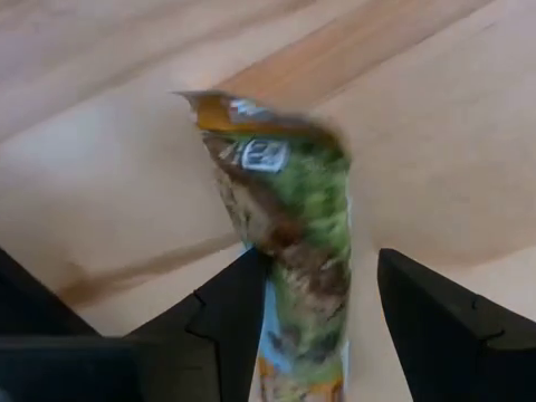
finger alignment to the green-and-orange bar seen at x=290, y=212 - Left: 1 centimetre, then up: 2 centimetres.
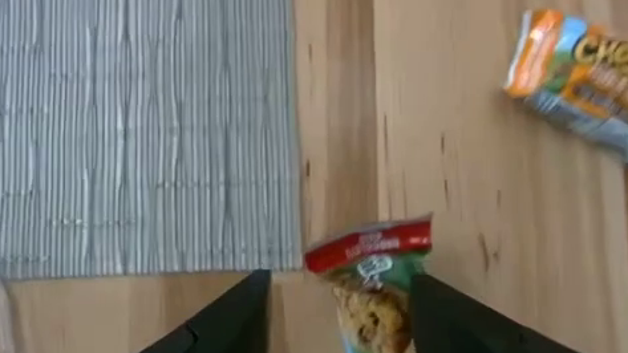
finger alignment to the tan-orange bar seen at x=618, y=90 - Right: 9 centimetres, then up: 5 centimetres.
